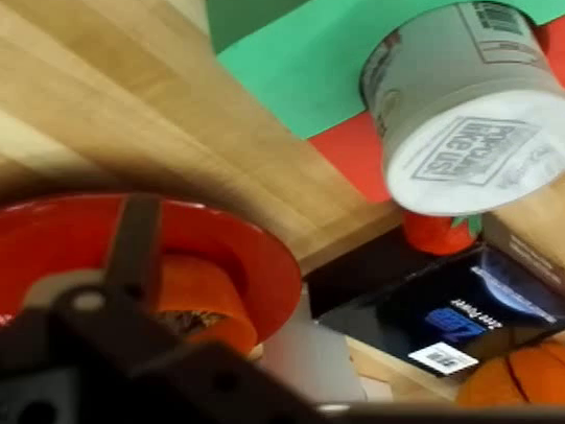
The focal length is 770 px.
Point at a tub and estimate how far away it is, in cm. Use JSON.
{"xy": [483, 152], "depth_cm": 30.4}
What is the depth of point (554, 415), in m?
0.097
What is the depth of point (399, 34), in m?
0.308
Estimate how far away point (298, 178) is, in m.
0.452
